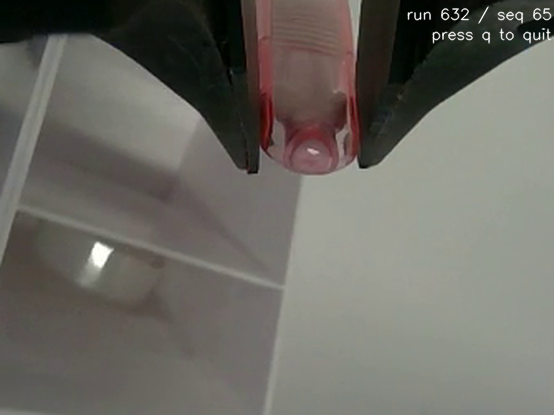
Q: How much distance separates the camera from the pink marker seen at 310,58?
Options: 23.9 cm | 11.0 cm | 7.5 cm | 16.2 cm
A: 16.2 cm
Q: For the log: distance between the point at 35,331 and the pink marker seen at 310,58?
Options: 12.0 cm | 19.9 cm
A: 12.0 cm
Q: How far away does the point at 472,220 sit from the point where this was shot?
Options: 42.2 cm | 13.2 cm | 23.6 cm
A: 42.2 cm
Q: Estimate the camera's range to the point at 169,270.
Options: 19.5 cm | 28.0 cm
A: 28.0 cm
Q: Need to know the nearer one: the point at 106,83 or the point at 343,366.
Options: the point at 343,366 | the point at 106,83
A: the point at 106,83
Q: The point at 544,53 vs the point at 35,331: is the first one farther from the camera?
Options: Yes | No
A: Yes
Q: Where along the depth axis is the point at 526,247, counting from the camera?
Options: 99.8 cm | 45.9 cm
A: 45.9 cm
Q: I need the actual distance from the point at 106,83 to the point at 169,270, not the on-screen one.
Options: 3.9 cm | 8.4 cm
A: 8.4 cm
